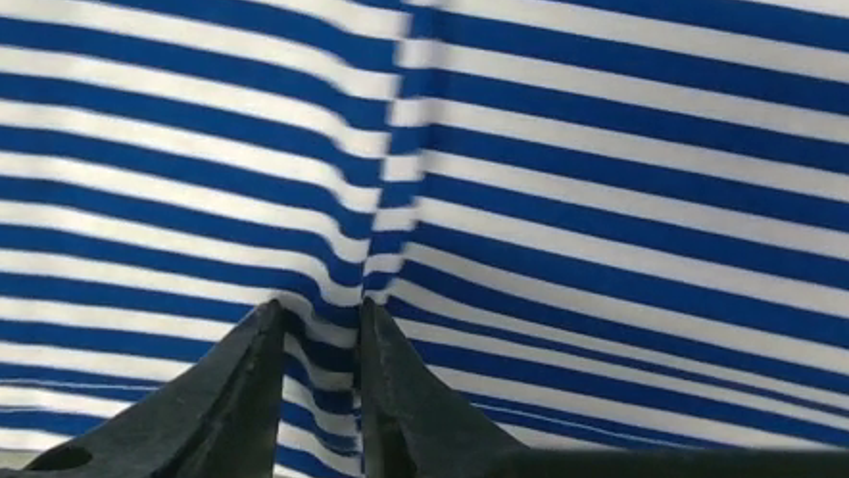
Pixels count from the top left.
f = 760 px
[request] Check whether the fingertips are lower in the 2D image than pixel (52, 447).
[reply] No.
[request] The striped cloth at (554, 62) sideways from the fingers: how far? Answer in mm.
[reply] Right 41 mm.
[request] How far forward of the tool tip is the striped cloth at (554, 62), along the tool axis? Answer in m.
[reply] About 0.023 m.
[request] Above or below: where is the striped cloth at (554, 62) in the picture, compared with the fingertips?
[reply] Above.
